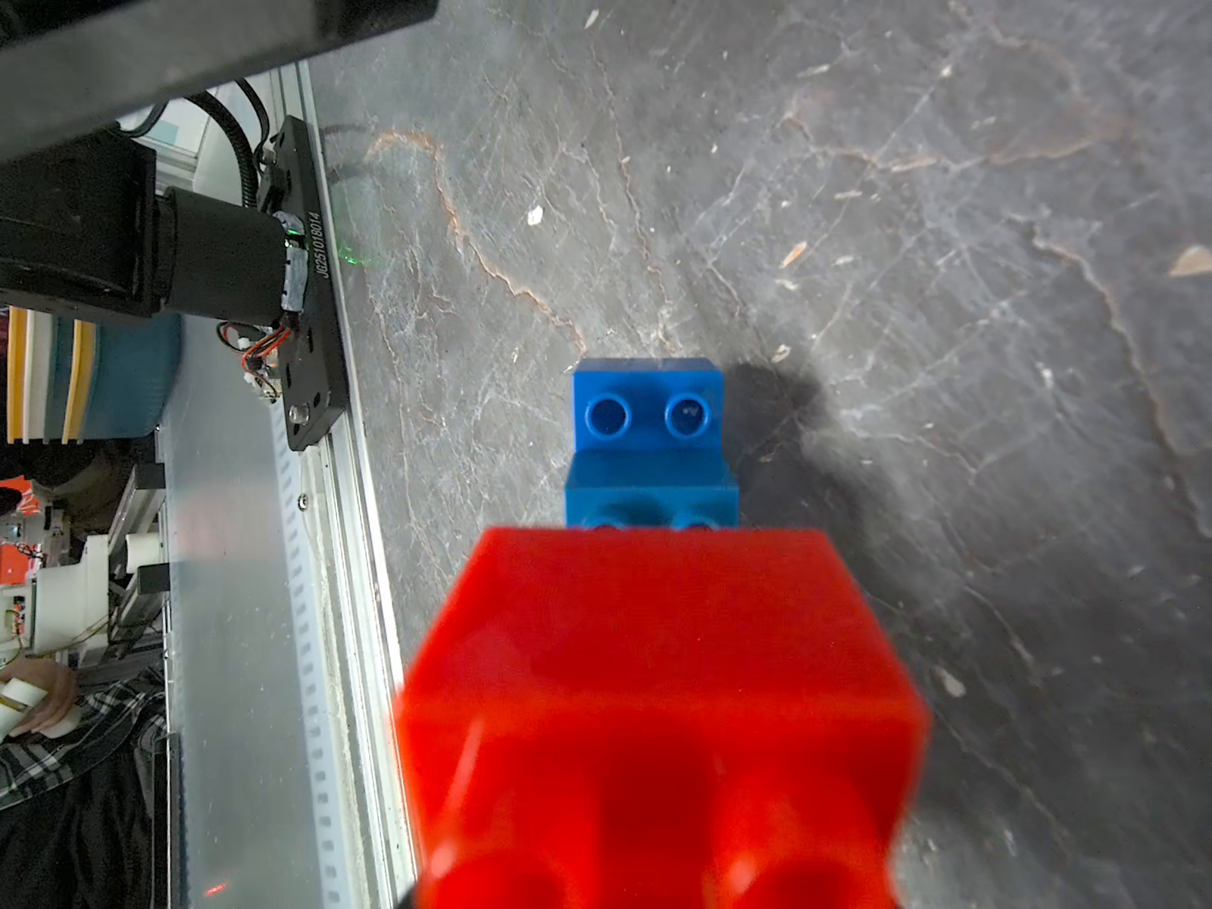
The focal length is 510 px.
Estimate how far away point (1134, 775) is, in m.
0.08
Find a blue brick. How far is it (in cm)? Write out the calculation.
Position in the image: (622, 487)
Endpoints: (565, 490), (737, 487)
Apparent span = √((737 - 565)² + (490 - 487)²) = 172 px
Physical span ≈ 3.1 cm
Distance = focal length × physical span / apparent span = 510 × 3.1 / 172 = 9.2 cm
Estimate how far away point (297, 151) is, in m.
0.32
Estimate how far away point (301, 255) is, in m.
0.29
